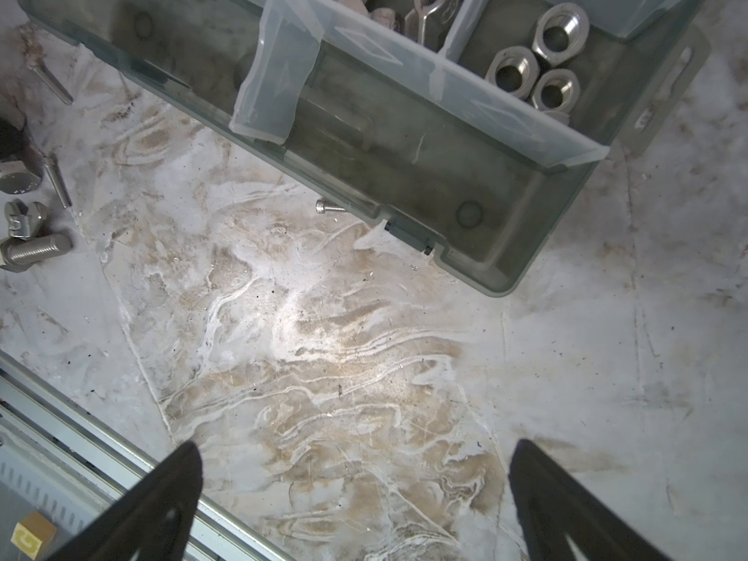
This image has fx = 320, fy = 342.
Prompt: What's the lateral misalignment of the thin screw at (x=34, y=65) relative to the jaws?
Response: left 9.0 in

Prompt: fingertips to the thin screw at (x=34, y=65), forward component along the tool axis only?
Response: 8.2 in

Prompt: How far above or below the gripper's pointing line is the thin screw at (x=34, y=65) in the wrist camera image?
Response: up 4.5 in

